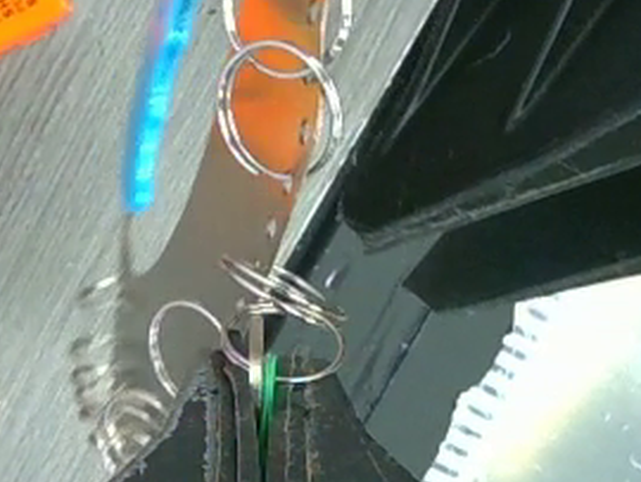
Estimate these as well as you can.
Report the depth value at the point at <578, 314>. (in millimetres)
roughly 460 mm
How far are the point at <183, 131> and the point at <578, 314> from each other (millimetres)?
roughly 212 mm
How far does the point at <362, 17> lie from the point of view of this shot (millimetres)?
roughly 407 mm
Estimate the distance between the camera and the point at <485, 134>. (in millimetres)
roughly 168 mm
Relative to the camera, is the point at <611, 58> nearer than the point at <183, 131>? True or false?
true
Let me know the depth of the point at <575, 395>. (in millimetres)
roughly 469 mm
